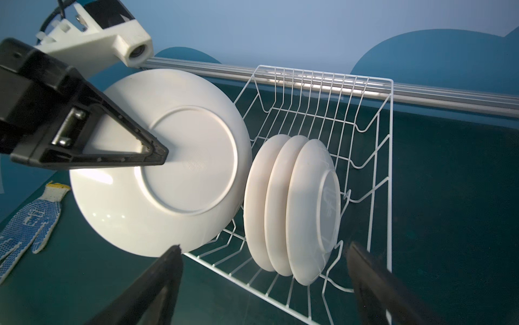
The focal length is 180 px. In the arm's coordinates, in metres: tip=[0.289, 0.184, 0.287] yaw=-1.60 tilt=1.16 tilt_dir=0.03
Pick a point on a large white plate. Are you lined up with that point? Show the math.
Large white plate: at (191, 174)
Where the gripper would land if it went straight down: (280, 290)
Error right in the picture ≈ -0.077 m
Error up in the picture ≈ 0.082 m
Picture right, in the arm's axes = (cos(yaw), sin(yaw)) = (cos(-1.60), sin(-1.60)) = (-0.029, -1.000)
Picture up, in the arm's axes = (-sin(yaw), cos(yaw)) = (1.000, -0.029)
Move = error right × picture right + error up × picture up = -0.077 × (-0.029, -1.000) + 0.082 × (1.000, -0.029) = (0.084, 0.075) m
New position = tip + move = (0.289, 0.184) + (0.084, 0.075) = (0.373, 0.259) m
Length of the move = √(0.084² + 0.075²) = 0.113 m
Lined up (within 0.02 m)? 0.113 ≥ 0.02, so no
